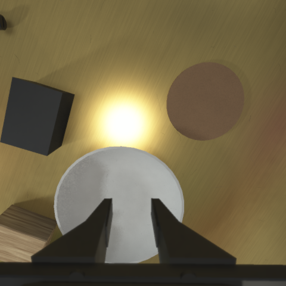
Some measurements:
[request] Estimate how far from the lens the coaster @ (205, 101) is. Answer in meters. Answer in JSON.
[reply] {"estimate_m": 0.251}
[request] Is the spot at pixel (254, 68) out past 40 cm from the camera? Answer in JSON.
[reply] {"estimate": false}
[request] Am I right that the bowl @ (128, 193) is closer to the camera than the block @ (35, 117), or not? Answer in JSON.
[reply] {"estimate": false}
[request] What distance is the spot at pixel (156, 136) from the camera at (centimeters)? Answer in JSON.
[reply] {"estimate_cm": 25.9}
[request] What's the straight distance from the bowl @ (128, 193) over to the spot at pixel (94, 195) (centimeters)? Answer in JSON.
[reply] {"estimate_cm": 4.5}
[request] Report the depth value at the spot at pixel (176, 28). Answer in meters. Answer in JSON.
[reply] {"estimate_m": 0.235}
